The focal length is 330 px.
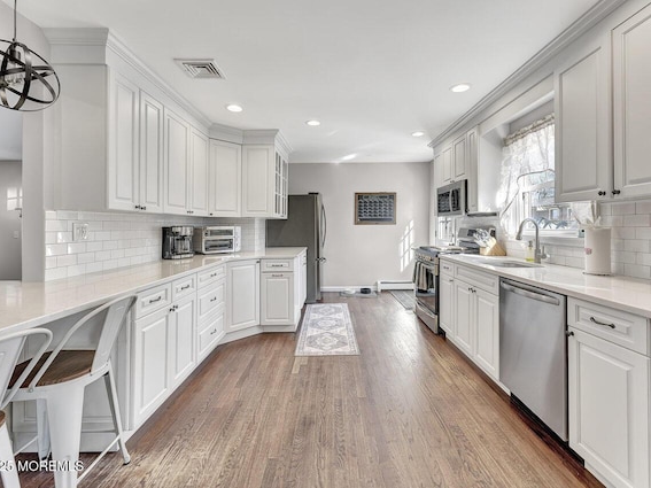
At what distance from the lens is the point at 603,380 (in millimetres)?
1407

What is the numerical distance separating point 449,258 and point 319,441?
2.14 metres

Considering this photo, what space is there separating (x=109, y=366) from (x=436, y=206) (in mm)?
4015

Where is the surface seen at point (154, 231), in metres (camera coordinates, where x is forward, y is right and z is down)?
(3.26, -1.65, -0.12)

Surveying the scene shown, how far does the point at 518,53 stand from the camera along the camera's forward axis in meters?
2.23

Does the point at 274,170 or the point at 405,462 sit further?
the point at 274,170

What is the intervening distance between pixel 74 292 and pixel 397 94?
2.79 meters

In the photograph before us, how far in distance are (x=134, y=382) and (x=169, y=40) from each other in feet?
6.92

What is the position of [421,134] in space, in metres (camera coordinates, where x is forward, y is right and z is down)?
(4.22, 1.26, -1.42)

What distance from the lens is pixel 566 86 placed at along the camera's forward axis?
80.3 inches

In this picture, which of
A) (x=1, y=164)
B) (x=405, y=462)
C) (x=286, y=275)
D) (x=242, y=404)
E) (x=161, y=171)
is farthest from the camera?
(x=1, y=164)

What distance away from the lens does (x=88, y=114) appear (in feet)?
7.04

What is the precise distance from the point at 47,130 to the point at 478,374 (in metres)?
3.51

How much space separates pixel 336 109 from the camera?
11.0ft

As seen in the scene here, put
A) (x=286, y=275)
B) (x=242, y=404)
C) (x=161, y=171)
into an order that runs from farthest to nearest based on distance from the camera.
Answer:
(x=286, y=275) → (x=161, y=171) → (x=242, y=404)

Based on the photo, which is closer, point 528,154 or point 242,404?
point 242,404

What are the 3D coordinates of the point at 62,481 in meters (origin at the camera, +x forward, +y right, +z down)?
(1.40, -1.07, 0.97)

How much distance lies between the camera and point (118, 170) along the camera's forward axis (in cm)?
227

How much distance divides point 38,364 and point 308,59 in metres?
2.36

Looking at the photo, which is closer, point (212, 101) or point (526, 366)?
point (526, 366)

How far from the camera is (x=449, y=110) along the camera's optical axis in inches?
132

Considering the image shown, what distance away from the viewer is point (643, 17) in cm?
152

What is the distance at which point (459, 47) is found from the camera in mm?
2171
